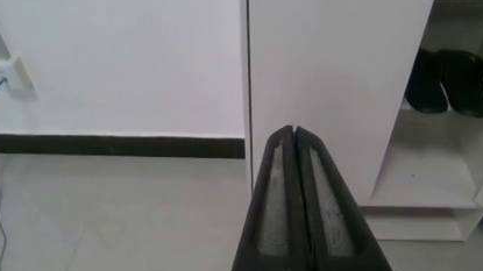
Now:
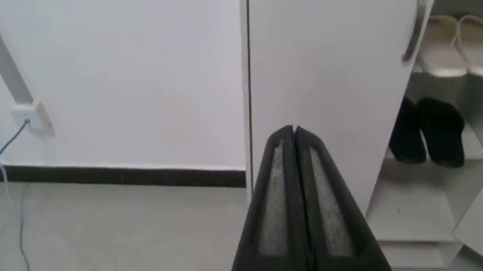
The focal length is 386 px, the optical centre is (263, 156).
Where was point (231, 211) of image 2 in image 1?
[228, 185]
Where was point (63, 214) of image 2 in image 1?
[45, 186]
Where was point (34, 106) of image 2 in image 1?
[11, 62]
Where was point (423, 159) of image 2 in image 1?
[444, 109]
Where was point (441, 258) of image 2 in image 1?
[459, 230]
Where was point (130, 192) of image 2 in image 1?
[119, 163]
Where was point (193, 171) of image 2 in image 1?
[188, 139]
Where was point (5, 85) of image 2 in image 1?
out of view
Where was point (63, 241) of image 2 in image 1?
[44, 214]
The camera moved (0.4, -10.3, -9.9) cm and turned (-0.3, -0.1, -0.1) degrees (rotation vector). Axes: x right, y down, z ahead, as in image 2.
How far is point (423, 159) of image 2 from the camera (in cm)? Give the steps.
Same point in image 1: (444, 109)
Lens distortion: small
Without the rotation = (444, 109) rotated by (0.3, 0.1, 0.1) degrees = (445, 107)
Parallax in y = 107 - 159 = -52 px
Pixels from centre = 107 - 156 = -49 px
Depth = (focal length * move down - pixels from centre * move ahead) / parallax = (386 * (-10.3) - (-49) * (-9.9)) / (-52) = (-3975.8 - 485.1) / (-52) = -4460.9 / (-52) = 85.8 cm
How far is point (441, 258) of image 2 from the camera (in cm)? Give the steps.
Same point in image 1: (459, 230)
Lens distortion: small
Without the rotation = (459, 230) rotated by (0.3, 0.1, 0.1) degrees = (460, 228)
Parallax in y = 228 - 258 = -30 px
Pixels from centre = 228 - 156 = 72 px
Depth = (focal length * move down - pixels from centre * move ahead) / parallax = (386 * (-10.3) - 72 * (-9.9)) / (-30) = (-3975.8 - (-712.8)) / (-30) = -3263 / (-30) = 108.8 cm
